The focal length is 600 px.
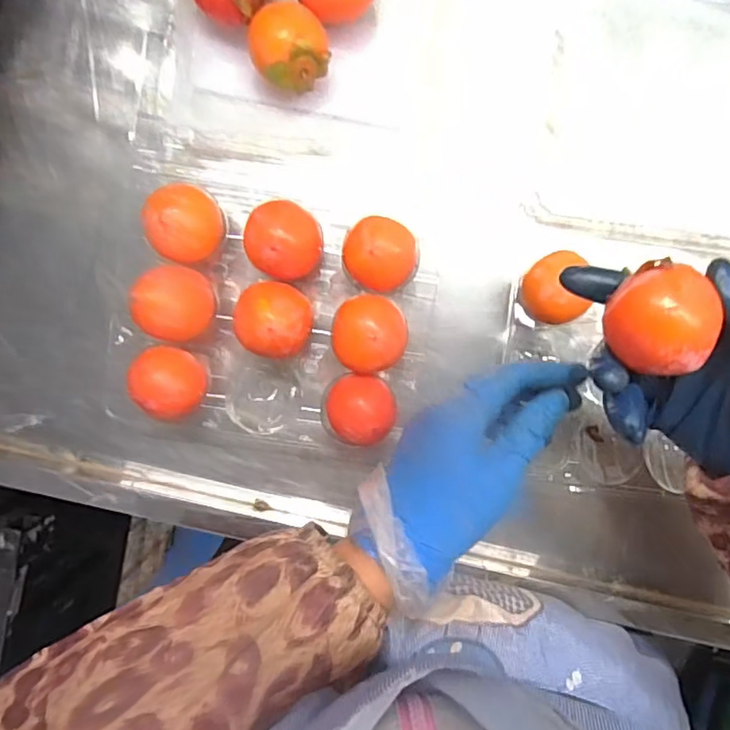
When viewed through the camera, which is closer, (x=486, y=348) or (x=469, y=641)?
(x=469, y=641)

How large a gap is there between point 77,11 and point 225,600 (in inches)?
14.44

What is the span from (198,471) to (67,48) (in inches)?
11.02

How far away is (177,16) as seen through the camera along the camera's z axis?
0.383 m

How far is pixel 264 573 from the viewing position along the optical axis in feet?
0.877

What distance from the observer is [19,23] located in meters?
0.404

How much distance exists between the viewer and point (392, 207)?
405mm

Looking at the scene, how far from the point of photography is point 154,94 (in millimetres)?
385

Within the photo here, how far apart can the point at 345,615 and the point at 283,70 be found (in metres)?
0.298

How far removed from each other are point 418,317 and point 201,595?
224 mm

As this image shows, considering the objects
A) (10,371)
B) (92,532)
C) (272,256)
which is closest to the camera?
(272,256)

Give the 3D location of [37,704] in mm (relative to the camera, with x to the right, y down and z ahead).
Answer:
(-134, 141, 255)

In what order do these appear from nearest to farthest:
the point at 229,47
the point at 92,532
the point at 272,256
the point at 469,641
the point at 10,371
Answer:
1. the point at 469,641
2. the point at 272,256
3. the point at 229,47
4. the point at 10,371
5. the point at 92,532

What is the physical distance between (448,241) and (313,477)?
18.5 centimetres

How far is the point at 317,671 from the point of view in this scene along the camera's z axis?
0.250 metres

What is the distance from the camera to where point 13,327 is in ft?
1.401

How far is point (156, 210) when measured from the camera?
355mm

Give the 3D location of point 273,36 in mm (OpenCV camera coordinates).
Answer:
(-48, -182, 349)

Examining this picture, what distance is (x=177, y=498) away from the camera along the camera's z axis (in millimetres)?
411

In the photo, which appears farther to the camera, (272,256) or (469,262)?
(469,262)

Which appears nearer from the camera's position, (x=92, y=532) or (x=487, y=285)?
(x=487, y=285)

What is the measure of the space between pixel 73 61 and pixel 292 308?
0.213m

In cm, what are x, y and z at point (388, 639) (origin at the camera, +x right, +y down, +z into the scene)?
(1.4, 14.7, 31.5)
